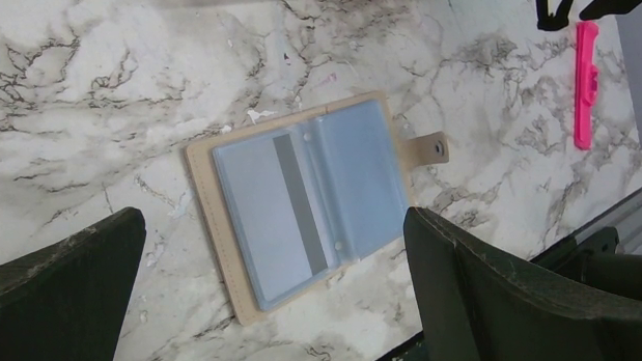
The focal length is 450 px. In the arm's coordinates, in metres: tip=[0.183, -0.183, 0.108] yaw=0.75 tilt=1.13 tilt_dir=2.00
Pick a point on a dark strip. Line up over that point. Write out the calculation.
Dark strip: at (282, 140)
Going straight down, the gripper lands at: (171, 223)
Gap right in the image ≈ 0.062 m
Gap up in the image ≈ 0.049 m
Image right, in the arm's axes = (cos(yaw), sin(yaw)) = (cos(0.75), sin(0.75)) = (0.732, 0.682)
Image up, in the arm's axes = (-sin(yaw), cos(yaw)) = (-0.682, 0.732)
Move = gap right × image right + gap up × image up = 0.062 × (0.732, 0.682) + 0.049 × (-0.682, 0.732) = (0.012, 0.078) m
New position = tip + move = (0.183, -0.183) + (0.012, 0.078) = (0.195, -0.105) m
Distance to move = √(0.012² + 0.078²) = 0.079 m
Lined up before moving (within 0.02 m)? 0.079 ≥ 0.02, so no
